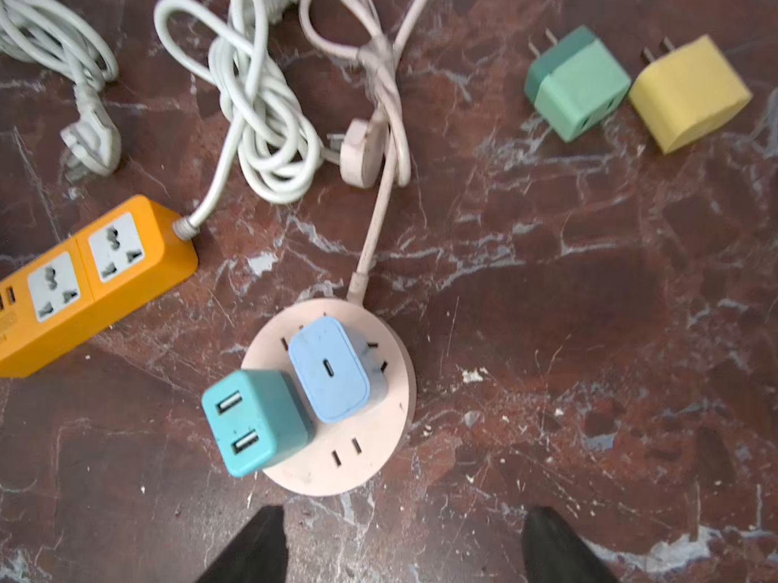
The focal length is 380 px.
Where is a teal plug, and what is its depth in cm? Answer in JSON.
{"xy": [254, 422], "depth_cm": 16.9}
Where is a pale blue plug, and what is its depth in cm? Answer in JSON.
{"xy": [333, 367], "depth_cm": 17.3}
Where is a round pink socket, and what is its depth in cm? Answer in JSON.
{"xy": [344, 466], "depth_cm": 20.5}
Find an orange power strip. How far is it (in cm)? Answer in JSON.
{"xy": [73, 291], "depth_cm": 25.0}
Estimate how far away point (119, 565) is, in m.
0.24
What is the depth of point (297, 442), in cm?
18.7
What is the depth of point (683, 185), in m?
0.23
